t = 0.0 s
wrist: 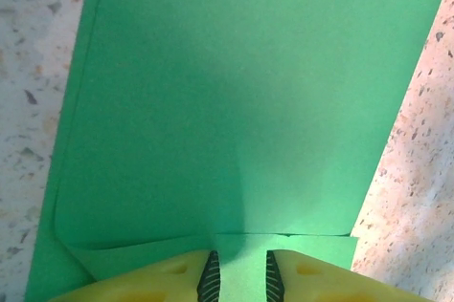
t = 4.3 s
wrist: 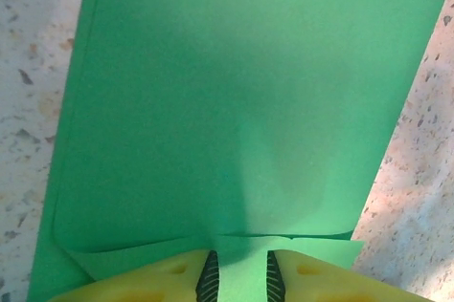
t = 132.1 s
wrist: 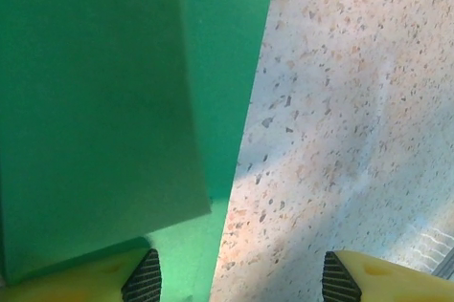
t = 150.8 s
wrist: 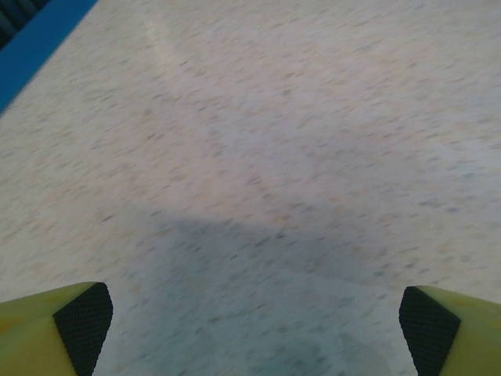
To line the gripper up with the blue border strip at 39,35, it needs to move 224 millimeters left.
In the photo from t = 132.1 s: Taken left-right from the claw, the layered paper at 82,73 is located 28 millimeters left.
